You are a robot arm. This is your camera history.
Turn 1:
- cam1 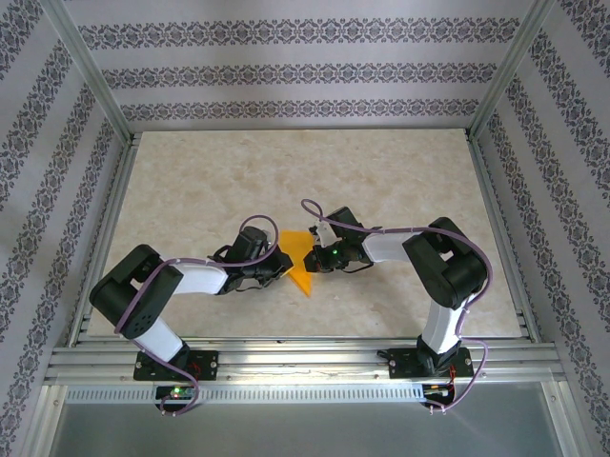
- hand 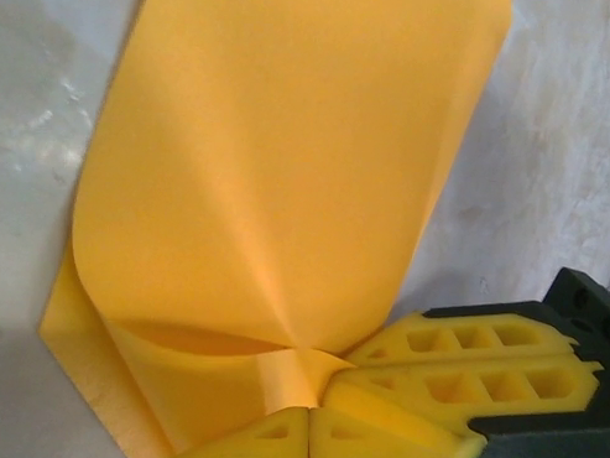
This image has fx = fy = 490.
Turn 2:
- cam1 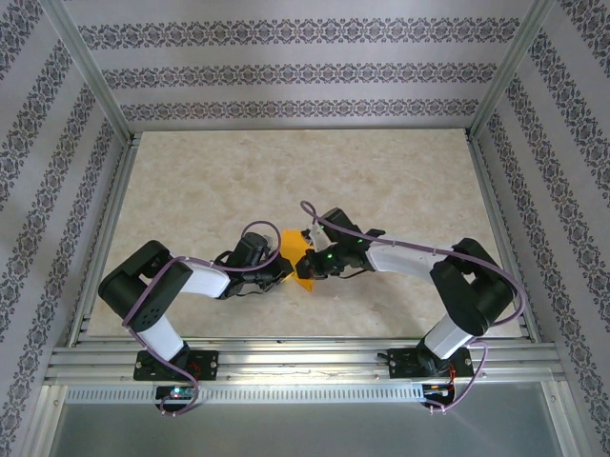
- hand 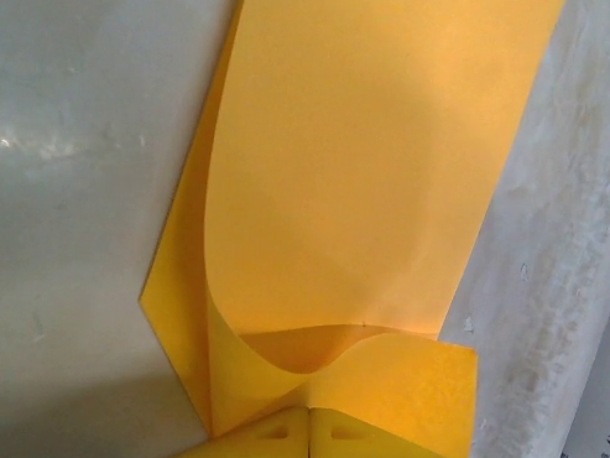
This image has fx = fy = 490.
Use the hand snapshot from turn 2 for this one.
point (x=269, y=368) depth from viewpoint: 0.080 m.
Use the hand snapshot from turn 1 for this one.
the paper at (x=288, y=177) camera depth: 0.096 m.
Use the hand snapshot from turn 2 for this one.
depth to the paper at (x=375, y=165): 0.091 m.
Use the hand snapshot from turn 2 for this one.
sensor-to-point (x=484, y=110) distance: 0.121 m.
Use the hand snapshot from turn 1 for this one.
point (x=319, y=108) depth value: 0.097 m.
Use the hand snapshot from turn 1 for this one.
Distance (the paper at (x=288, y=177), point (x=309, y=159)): 0.007 m.
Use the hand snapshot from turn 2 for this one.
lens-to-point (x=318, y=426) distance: 0.080 m.
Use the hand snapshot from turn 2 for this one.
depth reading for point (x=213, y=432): 0.075 m.
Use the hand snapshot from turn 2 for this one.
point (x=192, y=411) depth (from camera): 0.071 m.
